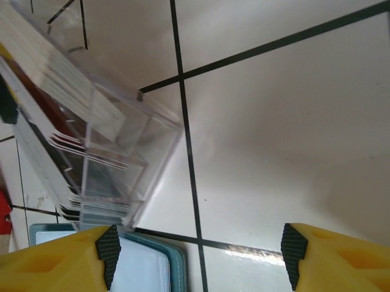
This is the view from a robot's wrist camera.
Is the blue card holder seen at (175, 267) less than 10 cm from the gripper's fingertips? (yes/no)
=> Yes
